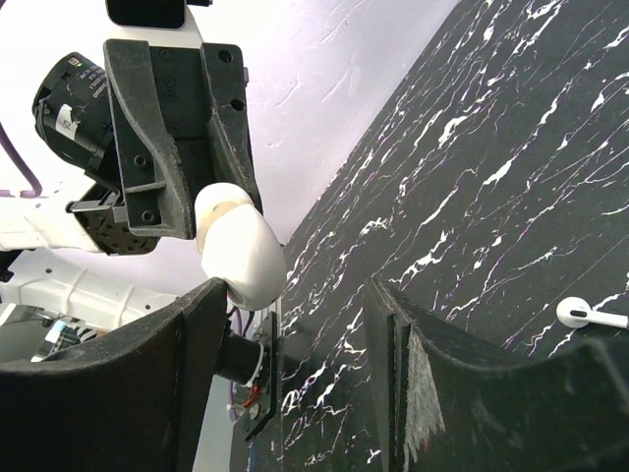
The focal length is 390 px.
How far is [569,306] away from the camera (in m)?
0.20

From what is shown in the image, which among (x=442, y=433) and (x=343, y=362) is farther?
(x=343, y=362)

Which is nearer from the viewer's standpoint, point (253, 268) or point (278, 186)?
point (253, 268)

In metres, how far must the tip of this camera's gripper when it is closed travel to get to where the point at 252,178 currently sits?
0.05

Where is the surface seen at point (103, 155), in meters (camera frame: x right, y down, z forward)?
(-0.154, -0.061, 0.279)

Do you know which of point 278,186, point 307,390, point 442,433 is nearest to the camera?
point 442,433

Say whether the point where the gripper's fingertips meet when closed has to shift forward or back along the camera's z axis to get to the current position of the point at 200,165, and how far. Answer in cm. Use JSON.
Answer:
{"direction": "forward", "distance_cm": 7.2}

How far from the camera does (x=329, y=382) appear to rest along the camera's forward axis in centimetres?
39.1

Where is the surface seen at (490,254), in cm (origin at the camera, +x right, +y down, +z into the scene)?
(13.0, 1.1, 28.5)

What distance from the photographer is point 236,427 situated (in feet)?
1.78

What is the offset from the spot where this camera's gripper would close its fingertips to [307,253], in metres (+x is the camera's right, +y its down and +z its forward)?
(-0.005, 0.006, 0.492)

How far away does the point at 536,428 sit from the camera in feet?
0.15

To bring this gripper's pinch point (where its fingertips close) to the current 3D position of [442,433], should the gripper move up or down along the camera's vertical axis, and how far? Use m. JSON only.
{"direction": "down", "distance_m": 0.017}

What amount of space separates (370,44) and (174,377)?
66.8 cm

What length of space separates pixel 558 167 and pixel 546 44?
155mm

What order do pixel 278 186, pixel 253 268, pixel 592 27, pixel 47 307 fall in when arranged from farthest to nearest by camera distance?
pixel 278 186 > pixel 47 307 > pixel 592 27 > pixel 253 268

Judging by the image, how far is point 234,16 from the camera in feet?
2.00

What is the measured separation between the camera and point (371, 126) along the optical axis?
66.5 centimetres

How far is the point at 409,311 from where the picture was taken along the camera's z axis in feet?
0.34

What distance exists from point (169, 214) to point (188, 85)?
0.08 metres

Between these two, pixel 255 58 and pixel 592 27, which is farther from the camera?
pixel 255 58

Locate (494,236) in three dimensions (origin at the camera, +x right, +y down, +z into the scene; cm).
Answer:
(13.5, -0.2, 29.0)

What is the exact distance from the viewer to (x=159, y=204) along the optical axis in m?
0.21

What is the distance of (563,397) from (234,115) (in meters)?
0.19

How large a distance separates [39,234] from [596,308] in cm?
43.6

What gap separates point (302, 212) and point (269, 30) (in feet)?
1.07

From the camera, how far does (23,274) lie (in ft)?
1.42
